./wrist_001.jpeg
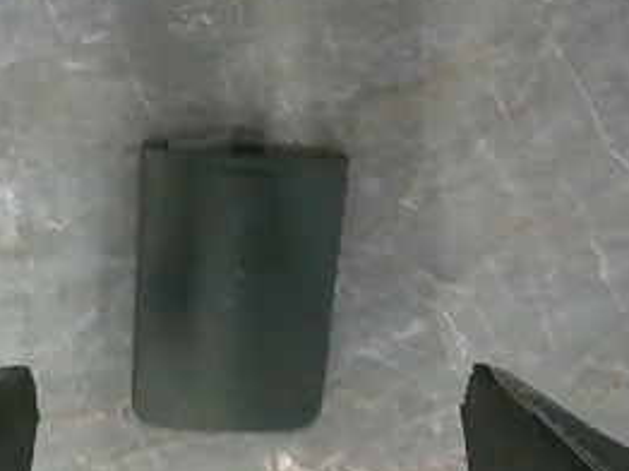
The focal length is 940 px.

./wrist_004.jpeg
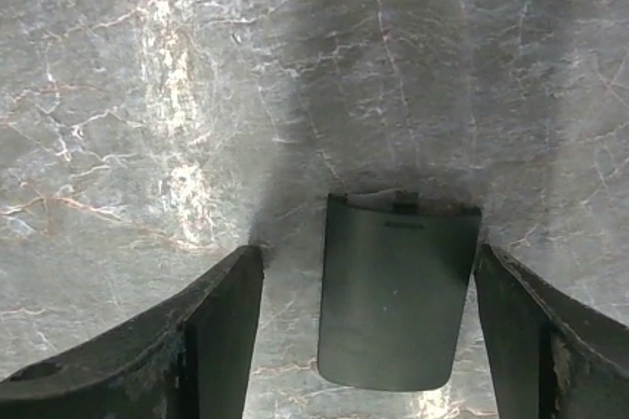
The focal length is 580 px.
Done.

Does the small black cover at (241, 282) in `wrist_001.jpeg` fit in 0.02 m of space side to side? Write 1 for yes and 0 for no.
0
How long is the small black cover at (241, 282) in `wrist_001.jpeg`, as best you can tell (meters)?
I'd guess 0.059 m.
